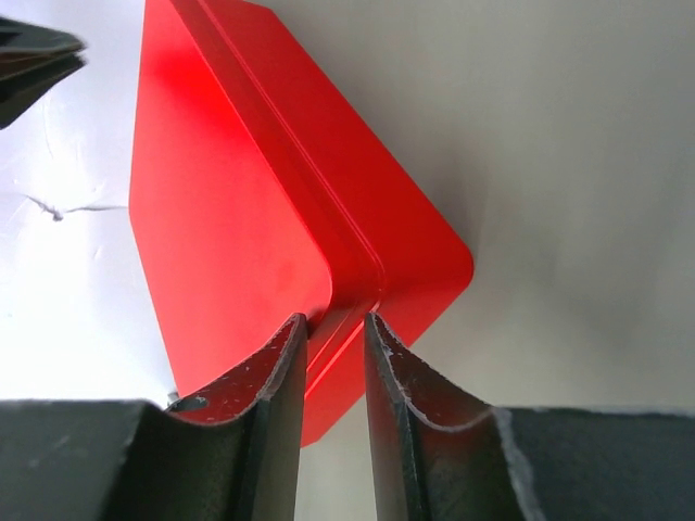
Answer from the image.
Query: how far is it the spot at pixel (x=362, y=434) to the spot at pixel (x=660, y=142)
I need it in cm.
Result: Approximately 21.1 centimetres
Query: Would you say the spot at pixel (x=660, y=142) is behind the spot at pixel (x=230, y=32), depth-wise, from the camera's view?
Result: No
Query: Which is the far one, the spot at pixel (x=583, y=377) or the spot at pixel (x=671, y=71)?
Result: The spot at pixel (x=583, y=377)
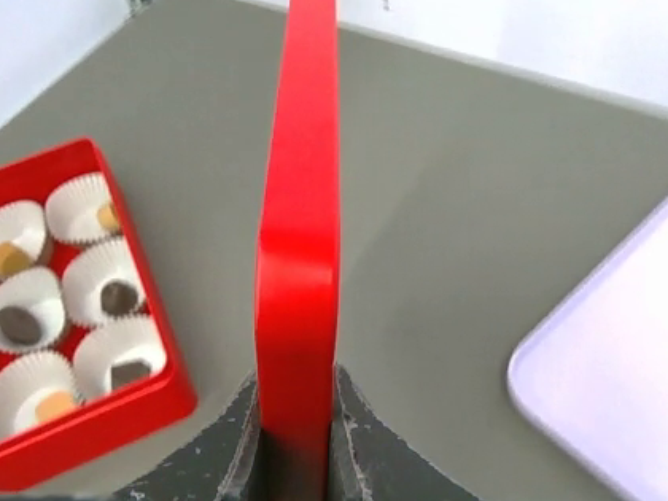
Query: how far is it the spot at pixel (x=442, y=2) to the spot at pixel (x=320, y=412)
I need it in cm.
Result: Approximately 58.3 centimetres
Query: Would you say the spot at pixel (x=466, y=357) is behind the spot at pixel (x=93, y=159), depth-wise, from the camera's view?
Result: No
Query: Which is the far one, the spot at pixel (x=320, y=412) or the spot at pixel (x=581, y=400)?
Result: The spot at pixel (x=581, y=400)
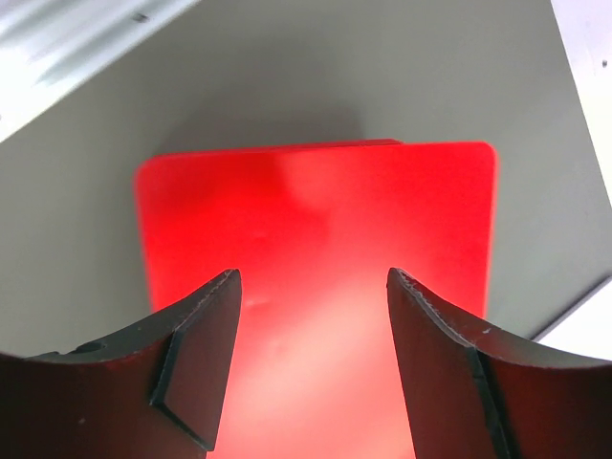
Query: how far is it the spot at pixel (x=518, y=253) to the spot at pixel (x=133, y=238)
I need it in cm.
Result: Approximately 45.2 centimetres
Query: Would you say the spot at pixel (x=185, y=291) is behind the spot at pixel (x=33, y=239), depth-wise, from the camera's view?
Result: No
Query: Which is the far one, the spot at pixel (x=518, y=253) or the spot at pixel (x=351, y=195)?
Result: The spot at pixel (x=518, y=253)
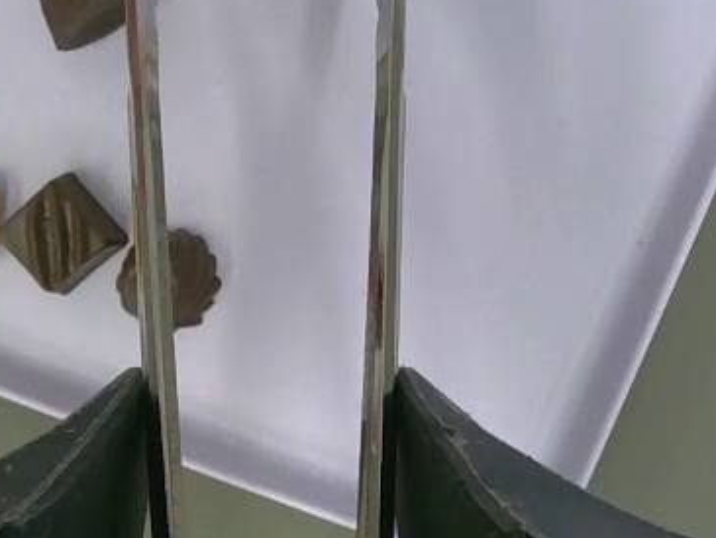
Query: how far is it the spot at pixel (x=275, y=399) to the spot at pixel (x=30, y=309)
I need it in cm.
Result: Approximately 7.7 centimetres
